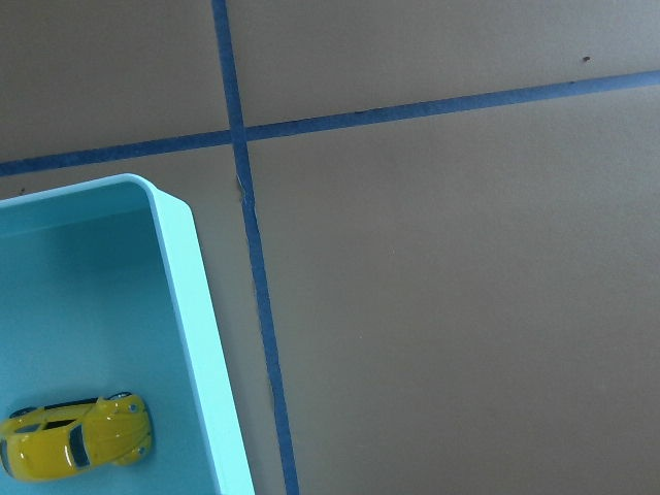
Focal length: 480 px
What's the z-distance of the car @ (77, 449) from the camera in millimeters? Digits only. 325
Please report the distance between the lens and the surface at (227, 436). (Unit: millimeters) Digits only. 308
What's the distance between the surface at (354, 404) and the car @ (77, 449) in millimeters? Digits only. 195
Camera distance of the surface at (354, 404) in millimeters? Digits only. 362
